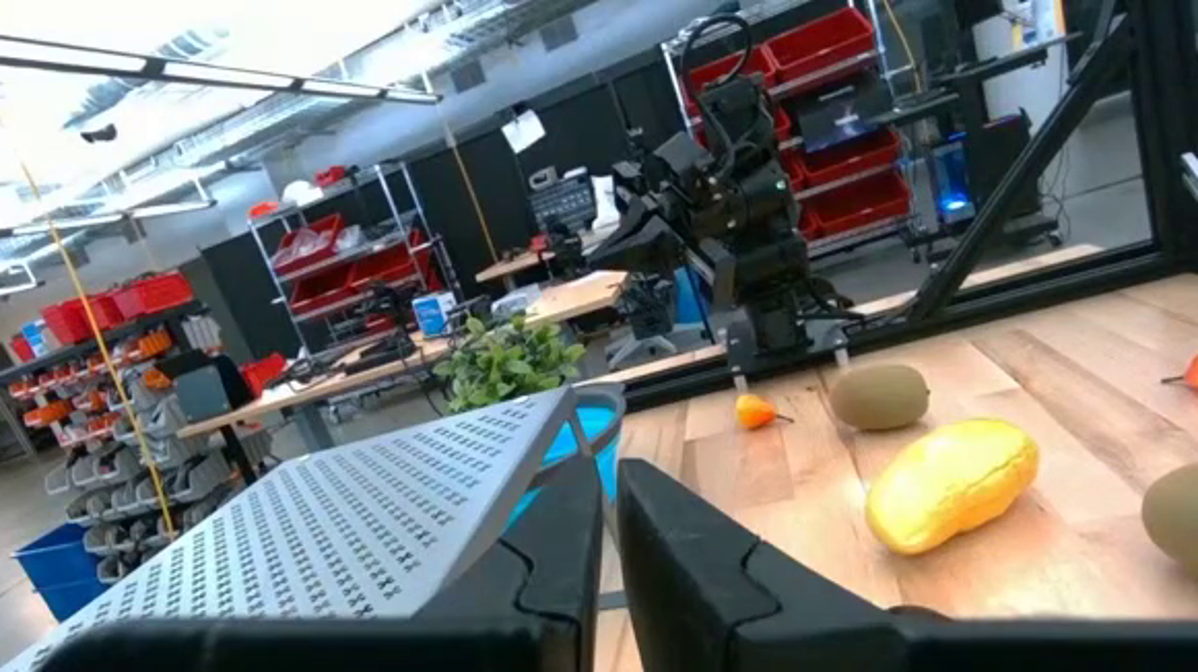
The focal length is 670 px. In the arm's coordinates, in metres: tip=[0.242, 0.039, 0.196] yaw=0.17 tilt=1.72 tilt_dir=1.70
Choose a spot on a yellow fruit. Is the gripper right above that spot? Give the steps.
Yellow fruit: at (951, 483)
Where the gripper would land: below the image
Offset right in the image ≈ 0.178 m
Offset up in the image ≈ 0.257 m
Image right, in the arm's axes = (cos(yaw), sin(yaw)) = (cos(0.17), sin(0.17)) = (0.986, 0.169)
Image up, in the arm's axes = (-sin(yaw), cos(yaw)) = (-0.169, 0.986)
Move = offset right × image right + offset up × image up = 0.178 × (0.986, 0.169) + 0.257 × (-0.169, 0.986) = (0.132, 0.283) m
Target = tip + move = (0.242, 0.039) + (0.132, 0.283) = (0.374, 0.322) m
Distance to move = √(0.132² + 0.283²) = 0.312 m
Lined up (within 0.02 m)? 0.312 ≥ 0.02, so no
